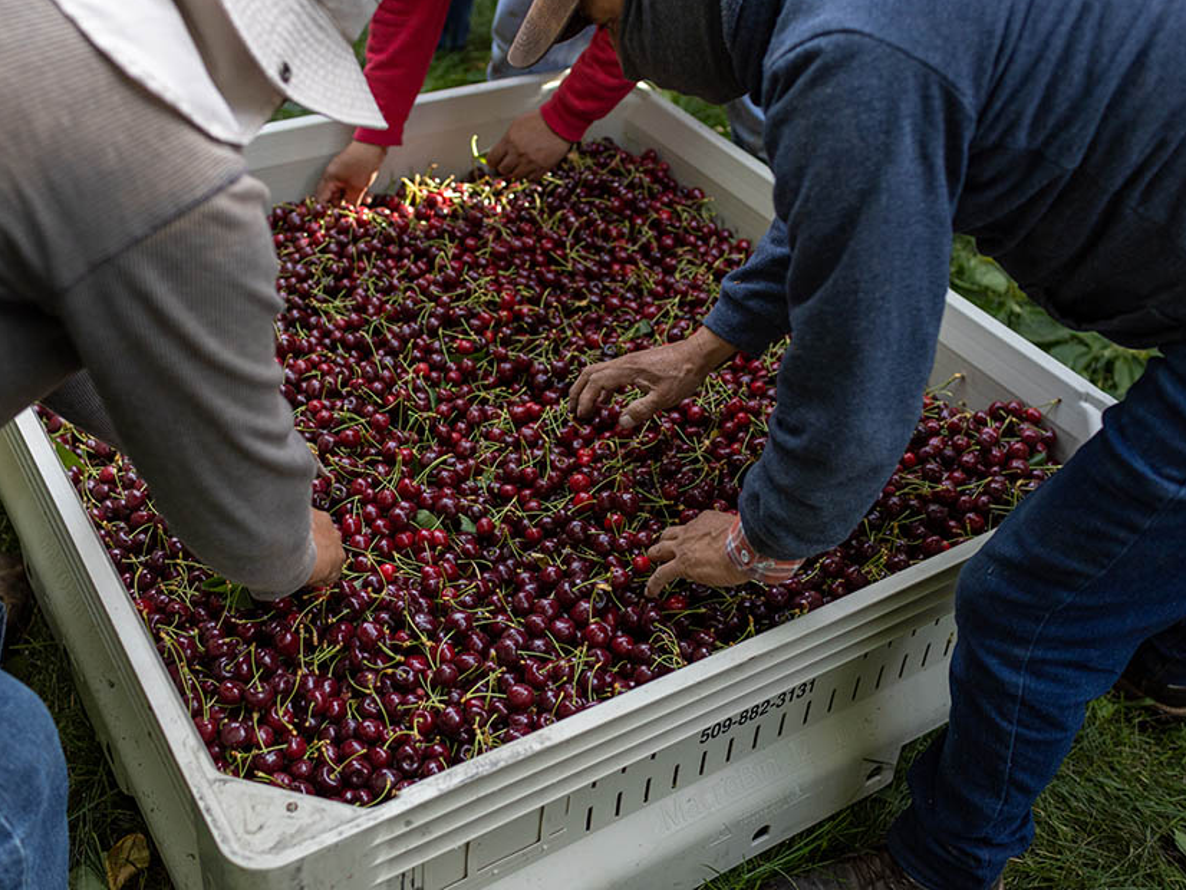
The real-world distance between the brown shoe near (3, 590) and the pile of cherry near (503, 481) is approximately 0.6 meters.
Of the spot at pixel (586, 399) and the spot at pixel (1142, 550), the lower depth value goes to the spot at pixel (1142, 550).
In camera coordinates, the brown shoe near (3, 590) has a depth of 2.0 meters.
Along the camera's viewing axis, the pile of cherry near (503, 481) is 1.9 meters out.
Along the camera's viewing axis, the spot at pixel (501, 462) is 1.9 meters out.
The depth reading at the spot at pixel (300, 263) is 2.2 meters.
